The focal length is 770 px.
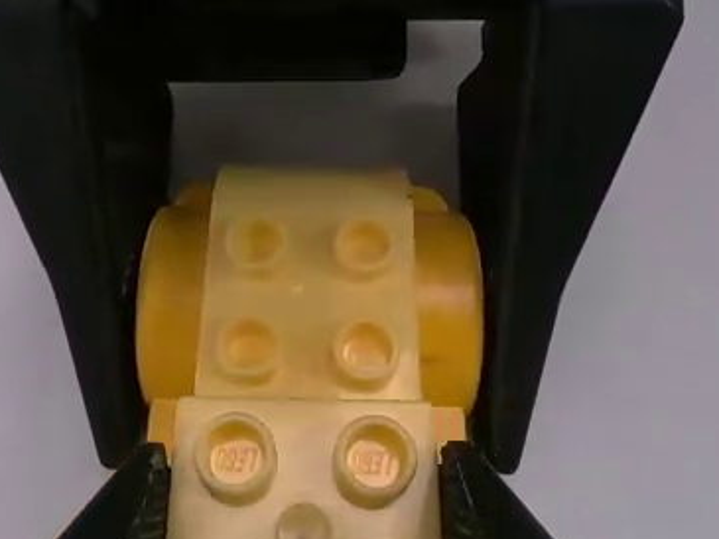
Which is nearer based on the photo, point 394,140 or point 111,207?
point 111,207

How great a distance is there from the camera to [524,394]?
128 millimetres

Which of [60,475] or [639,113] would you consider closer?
[639,113]

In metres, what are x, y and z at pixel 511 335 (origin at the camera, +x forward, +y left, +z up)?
(0.122, -0.023, -0.010)

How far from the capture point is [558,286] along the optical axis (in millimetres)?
119

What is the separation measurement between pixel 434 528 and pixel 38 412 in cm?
8.7

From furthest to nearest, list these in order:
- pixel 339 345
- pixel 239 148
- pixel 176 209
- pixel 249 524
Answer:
1. pixel 239 148
2. pixel 176 209
3. pixel 339 345
4. pixel 249 524

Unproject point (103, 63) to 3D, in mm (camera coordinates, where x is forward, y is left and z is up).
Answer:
(109, 38, 30)

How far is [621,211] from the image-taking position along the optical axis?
17.0 centimetres

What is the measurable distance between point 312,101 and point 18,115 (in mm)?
85

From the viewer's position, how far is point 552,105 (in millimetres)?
106

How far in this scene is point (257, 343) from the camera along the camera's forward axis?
11.0cm

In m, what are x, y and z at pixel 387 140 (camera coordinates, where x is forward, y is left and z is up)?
(0.175, -0.006, 0.029)

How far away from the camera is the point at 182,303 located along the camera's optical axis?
11.7cm

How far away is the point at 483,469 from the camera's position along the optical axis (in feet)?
0.28

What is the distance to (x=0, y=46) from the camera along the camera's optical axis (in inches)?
3.89

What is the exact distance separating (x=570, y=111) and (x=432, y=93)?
0.255 ft

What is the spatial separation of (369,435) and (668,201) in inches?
4.22

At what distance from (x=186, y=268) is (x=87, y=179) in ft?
0.07

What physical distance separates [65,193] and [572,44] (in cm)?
7.4

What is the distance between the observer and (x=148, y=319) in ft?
0.39

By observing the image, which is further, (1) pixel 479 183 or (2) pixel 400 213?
(1) pixel 479 183

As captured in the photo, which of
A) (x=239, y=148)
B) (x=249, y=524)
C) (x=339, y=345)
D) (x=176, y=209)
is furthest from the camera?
(x=239, y=148)
